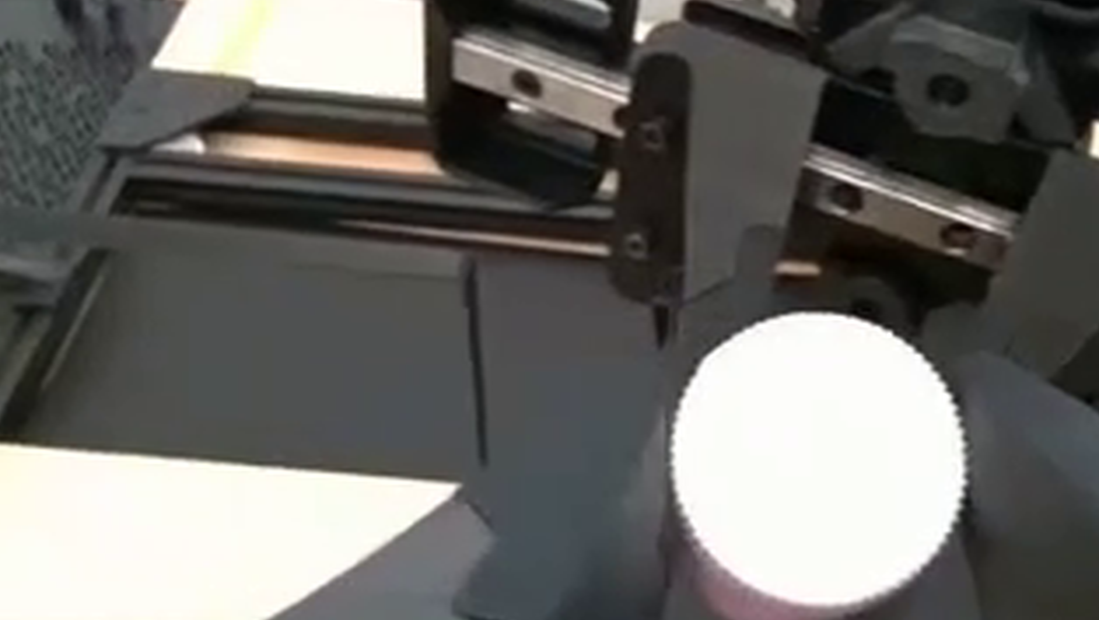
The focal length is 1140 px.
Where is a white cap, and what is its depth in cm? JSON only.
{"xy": [820, 436], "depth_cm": 9.7}
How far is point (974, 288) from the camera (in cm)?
20.2
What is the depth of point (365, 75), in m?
0.632
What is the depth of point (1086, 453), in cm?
8.2
